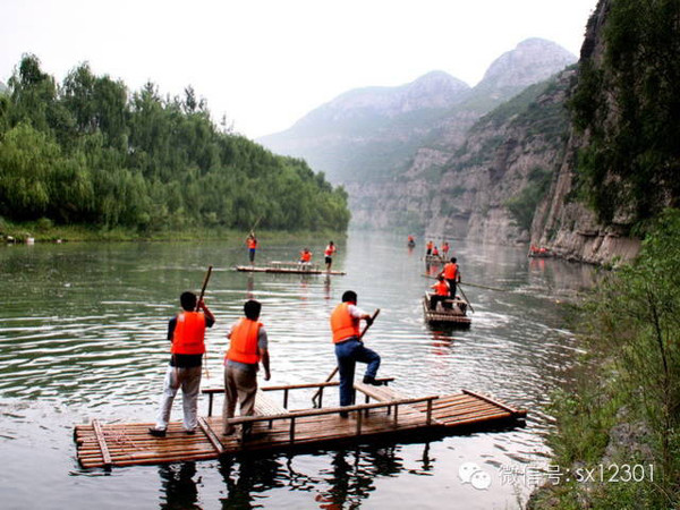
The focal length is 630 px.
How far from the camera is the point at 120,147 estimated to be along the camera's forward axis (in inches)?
2835

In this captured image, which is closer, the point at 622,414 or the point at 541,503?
the point at 541,503

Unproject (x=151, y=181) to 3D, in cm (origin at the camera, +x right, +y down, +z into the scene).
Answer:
(-2228, -863, 7381)

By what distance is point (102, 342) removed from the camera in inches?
643

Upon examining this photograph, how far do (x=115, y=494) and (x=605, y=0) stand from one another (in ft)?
189

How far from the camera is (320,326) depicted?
20.8 metres

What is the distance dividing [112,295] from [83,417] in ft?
50.2

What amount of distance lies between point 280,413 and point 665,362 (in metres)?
5.45

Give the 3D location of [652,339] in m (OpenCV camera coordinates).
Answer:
(4.38, 1.18, 8.77)

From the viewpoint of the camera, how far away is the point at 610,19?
22422 millimetres

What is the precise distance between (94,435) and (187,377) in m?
1.56

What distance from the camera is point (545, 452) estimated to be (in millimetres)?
10102

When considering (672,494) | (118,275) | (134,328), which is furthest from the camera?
(118,275)

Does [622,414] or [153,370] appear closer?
[622,414]

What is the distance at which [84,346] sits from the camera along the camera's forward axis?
51.9 feet

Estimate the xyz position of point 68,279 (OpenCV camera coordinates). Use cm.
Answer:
(-1244, 112, 2866)

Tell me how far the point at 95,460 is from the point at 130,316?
12607 mm

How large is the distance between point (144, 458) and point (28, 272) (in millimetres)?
24536

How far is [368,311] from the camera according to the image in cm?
2572

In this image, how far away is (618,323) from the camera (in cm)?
1059

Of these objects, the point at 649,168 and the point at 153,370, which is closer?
the point at 153,370

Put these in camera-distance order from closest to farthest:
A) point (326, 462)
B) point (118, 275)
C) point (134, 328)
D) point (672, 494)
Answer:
1. point (672, 494)
2. point (326, 462)
3. point (134, 328)
4. point (118, 275)

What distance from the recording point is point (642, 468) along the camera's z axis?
23.1ft
